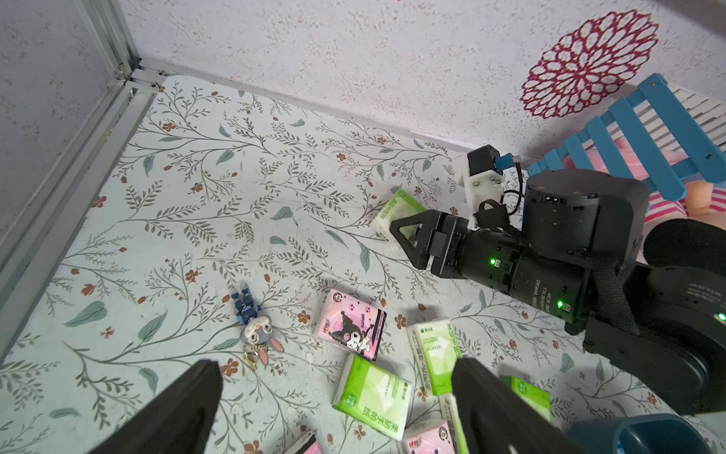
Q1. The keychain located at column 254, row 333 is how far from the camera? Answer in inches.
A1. Approx. 10.3 in.

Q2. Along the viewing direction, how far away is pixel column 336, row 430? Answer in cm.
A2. Approx. 27.6 cm.

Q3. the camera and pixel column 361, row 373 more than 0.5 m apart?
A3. No.

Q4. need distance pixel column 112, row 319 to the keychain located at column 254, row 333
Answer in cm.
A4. Approx. 14.4 cm.

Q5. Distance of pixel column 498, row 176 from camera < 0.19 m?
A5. No.

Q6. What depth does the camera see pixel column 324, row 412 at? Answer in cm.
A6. Approx. 27.9 cm.

